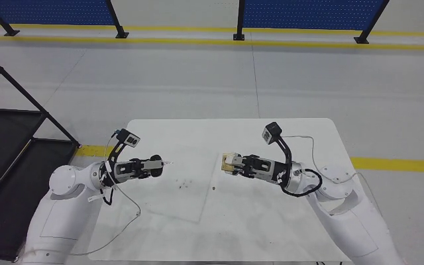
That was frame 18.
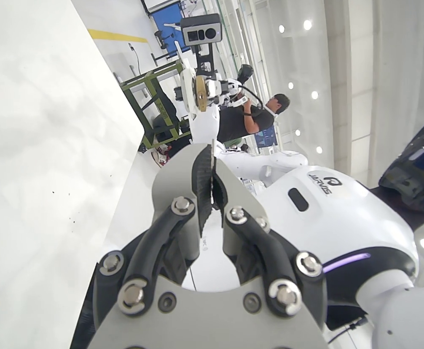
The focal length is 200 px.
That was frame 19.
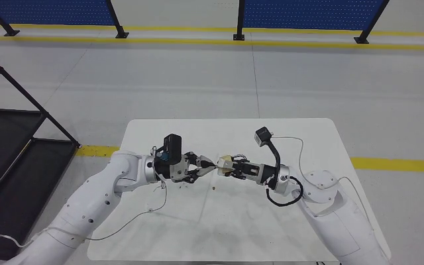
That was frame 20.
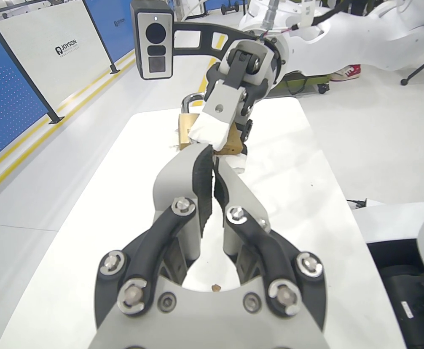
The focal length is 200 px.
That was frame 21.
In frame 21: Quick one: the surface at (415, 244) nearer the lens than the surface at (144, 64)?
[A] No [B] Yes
A
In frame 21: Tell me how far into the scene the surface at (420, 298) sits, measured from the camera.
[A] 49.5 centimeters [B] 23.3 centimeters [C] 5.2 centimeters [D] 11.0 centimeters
A
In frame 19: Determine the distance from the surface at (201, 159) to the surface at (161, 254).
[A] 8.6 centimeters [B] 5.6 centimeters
B
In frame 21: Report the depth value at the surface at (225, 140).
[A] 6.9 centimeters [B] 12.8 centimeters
B
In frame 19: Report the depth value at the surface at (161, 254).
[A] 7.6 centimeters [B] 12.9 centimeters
A
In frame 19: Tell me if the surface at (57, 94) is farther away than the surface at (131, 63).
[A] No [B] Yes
A
